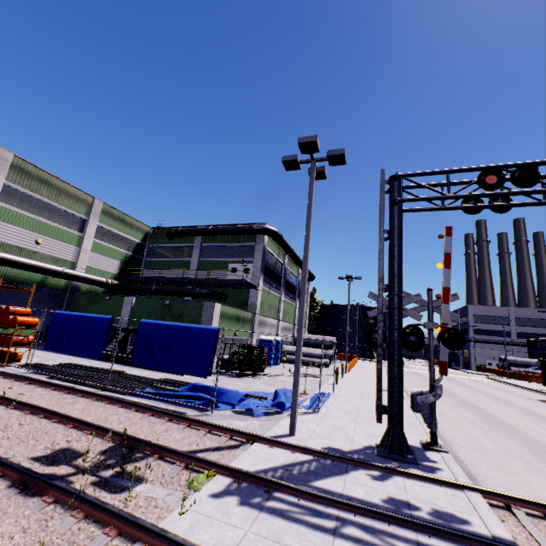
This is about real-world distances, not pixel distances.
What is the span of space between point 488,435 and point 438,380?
580cm

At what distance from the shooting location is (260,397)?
12.5m

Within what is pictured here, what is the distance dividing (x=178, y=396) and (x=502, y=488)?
10627 millimetres

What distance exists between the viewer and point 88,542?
3.71 meters

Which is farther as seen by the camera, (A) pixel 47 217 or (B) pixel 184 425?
(A) pixel 47 217

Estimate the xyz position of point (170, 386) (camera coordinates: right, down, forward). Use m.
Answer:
(-5.27, 5.79, 13.98)

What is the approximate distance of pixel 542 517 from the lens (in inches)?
224

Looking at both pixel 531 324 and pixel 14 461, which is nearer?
pixel 14 461

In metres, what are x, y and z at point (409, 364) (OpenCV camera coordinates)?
(29.81, 20.09, 59.81)

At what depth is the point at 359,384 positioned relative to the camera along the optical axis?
20906mm

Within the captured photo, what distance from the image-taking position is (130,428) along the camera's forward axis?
775 cm

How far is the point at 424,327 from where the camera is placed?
9.72m

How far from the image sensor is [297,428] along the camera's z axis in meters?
9.18

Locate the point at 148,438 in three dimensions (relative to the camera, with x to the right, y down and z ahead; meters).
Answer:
(-3.34, 4.41, 7.29)

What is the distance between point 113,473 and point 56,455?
1585 mm

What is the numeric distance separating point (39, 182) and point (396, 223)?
29.1m

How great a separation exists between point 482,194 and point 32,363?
23.8 m

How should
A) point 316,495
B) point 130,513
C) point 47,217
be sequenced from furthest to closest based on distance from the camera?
point 47,217 → point 316,495 → point 130,513

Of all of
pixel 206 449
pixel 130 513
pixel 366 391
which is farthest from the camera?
pixel 366 391

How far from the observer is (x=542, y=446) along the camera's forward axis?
10945 mm

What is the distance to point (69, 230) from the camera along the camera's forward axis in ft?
85.8

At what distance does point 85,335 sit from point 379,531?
44.9 ft

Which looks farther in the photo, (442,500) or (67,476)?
(442,500)
